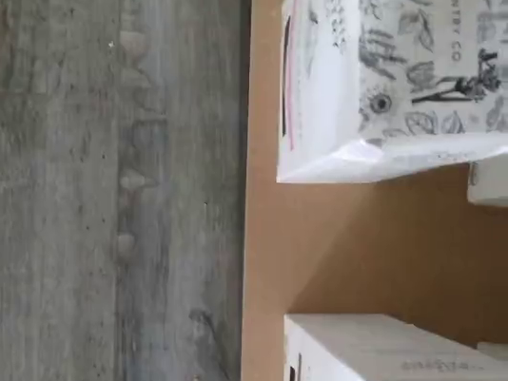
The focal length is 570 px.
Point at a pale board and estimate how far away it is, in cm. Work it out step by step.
Position in the image: (346, 241)
Endpoints: (246, 193), (465, 196)
Size in pixels = √((465 − 246)² + (196 − 193)²) = 219 px
Actual size ≈ 14.2 cm
Distance from the camera = focal length × actual size / size in pixels = 570 × 14.2 / 219 = 37.0 cm
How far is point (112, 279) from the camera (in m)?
0.437
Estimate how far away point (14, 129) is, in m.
0.438
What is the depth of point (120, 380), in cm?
43.5
